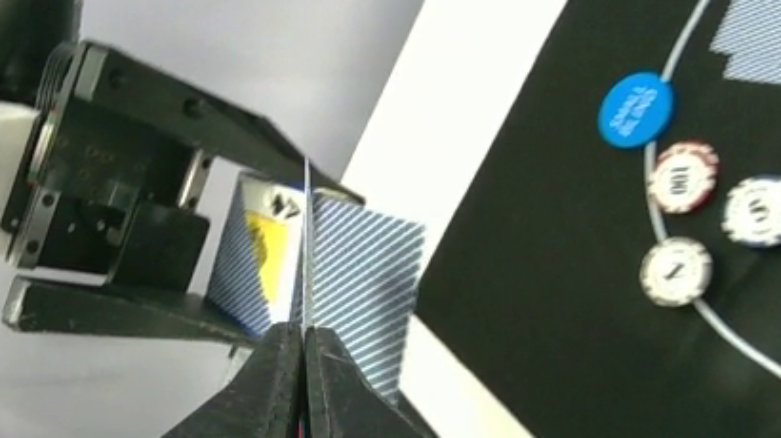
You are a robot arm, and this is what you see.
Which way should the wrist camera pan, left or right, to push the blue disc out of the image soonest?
left
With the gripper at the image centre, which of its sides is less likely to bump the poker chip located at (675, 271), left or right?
left
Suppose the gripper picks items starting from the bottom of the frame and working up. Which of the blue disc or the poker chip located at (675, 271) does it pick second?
the blue disc
